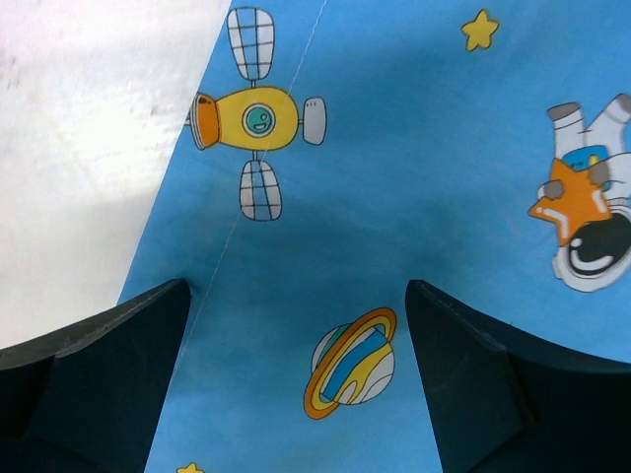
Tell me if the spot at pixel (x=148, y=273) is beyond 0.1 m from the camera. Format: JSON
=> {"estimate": true}
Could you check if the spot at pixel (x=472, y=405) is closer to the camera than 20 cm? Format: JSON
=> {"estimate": true}
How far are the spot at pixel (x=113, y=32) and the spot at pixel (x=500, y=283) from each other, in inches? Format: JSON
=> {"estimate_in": 6.6}
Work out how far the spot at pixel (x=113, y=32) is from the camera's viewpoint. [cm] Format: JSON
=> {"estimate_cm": 12.1}
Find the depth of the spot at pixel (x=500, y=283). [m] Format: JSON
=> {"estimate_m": 0.159}
